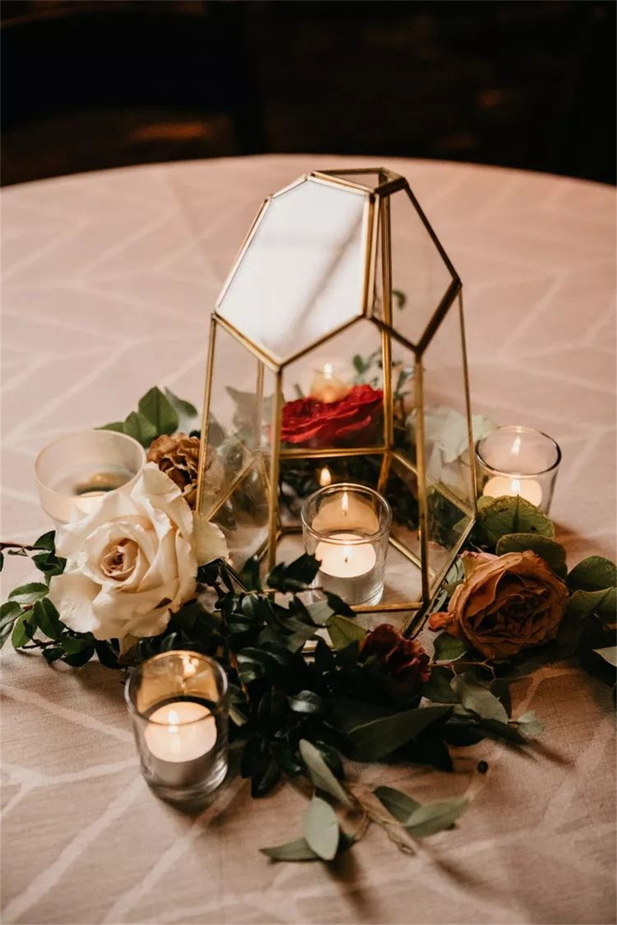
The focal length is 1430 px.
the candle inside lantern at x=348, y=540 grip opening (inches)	2.0
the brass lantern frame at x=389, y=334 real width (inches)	5.7
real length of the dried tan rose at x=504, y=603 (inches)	3.2
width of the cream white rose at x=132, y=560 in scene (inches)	3.7
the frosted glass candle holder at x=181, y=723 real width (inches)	1.9
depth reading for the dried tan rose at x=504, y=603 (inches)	31.4
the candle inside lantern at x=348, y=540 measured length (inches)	2.8
